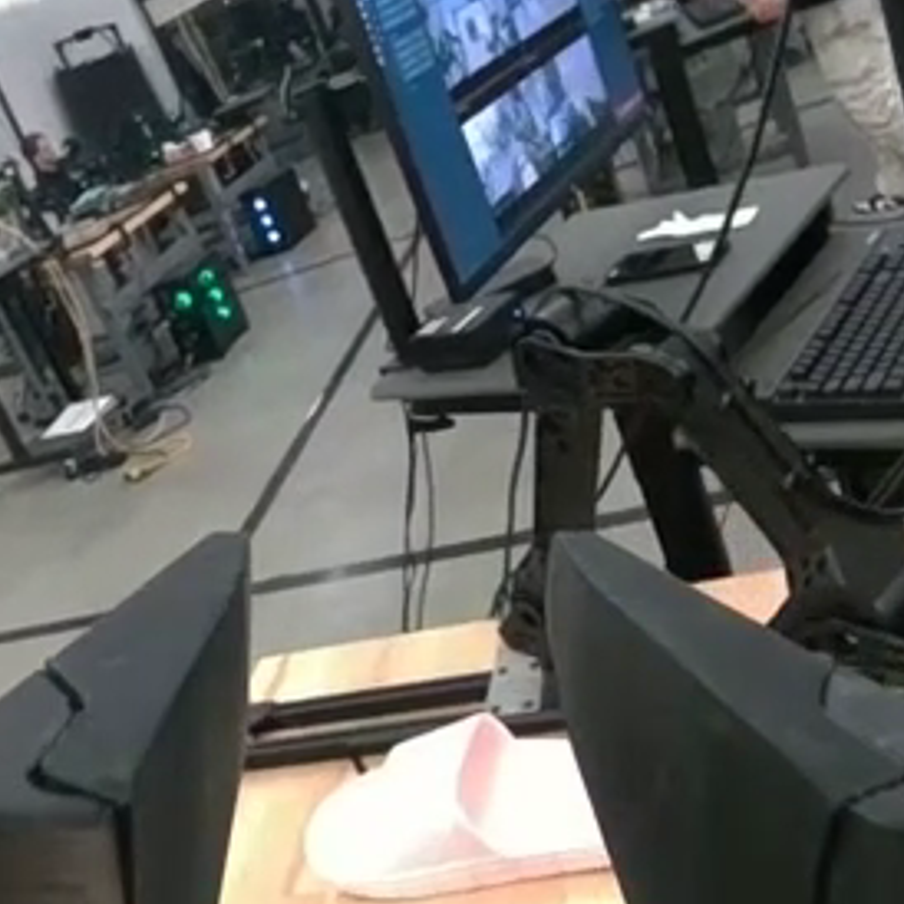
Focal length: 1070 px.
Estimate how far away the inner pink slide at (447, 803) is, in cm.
60.3
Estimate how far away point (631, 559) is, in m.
0.097
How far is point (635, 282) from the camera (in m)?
1.335
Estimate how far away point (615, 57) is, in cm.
155.4
